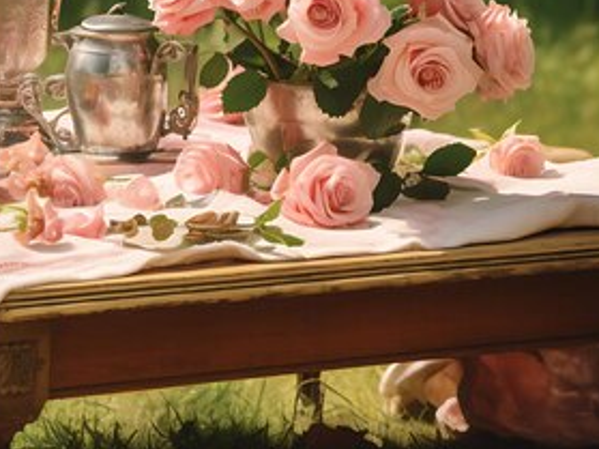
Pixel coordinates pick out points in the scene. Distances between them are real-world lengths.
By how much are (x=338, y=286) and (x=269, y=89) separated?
1.85 feet

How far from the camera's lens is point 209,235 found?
12.2 ft

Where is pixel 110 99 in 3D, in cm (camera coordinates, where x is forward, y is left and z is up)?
(427, 37, 24)

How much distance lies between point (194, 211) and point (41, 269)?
0.48 metres

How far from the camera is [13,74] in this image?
4.51m

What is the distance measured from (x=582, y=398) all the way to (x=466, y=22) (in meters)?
0.99

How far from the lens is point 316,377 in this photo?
501 cm

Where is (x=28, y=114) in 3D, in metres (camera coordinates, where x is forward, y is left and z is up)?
(4.53, 0.56, 0.23)

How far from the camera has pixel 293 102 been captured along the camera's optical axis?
4.08m

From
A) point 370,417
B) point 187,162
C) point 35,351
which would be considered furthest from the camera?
point 370,417

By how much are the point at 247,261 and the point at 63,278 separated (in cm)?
35

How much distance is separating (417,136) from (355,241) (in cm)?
95

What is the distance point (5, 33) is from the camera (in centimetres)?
446

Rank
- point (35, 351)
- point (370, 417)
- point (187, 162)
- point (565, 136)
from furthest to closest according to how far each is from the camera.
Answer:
point (565, 136) > point (370, 417) > point (187, 162) > point (35, 351)

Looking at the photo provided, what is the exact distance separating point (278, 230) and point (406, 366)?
1348 millimetres

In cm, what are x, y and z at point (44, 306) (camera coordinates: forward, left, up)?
(346, 41, -13)

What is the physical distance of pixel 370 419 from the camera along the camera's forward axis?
4.97 m

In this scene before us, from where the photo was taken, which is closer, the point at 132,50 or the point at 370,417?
the point at 132,50

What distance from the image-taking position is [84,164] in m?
4.08

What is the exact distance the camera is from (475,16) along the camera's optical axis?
4.06 meters

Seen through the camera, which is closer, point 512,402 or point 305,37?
point 305,37

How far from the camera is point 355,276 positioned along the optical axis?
12.2ft
